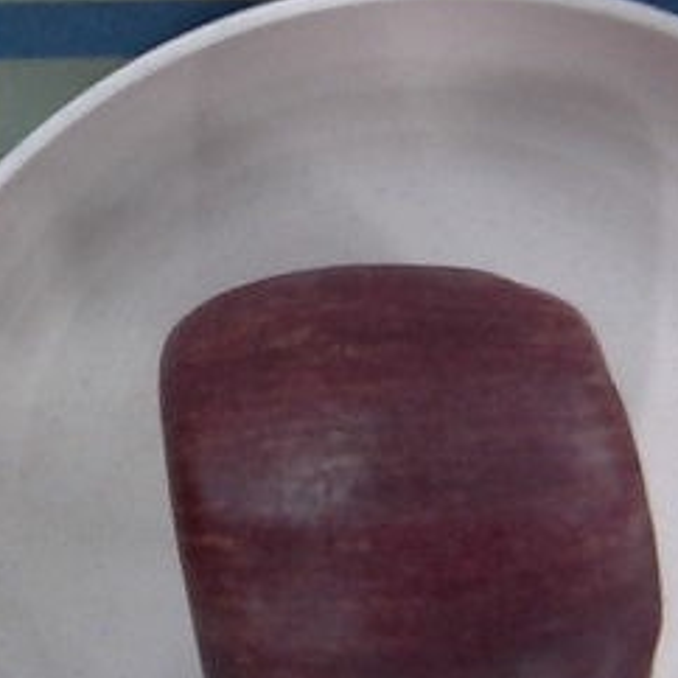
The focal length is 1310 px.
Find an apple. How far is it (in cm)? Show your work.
Position in the image: (404, 564)
Edge pixels: (182, 566), (642, 480)
Span in pixels = √((642 − 182)² + (566 − 480)²) = 468 px
Actual span ≈ 6.0 cm
Depth = focal length × actual span ÷ span in pixels = 1310 × 6.0 ÷ 468 = 16.8 cm
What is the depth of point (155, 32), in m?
0.23
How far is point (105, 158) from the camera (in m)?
0.21
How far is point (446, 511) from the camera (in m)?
0.16
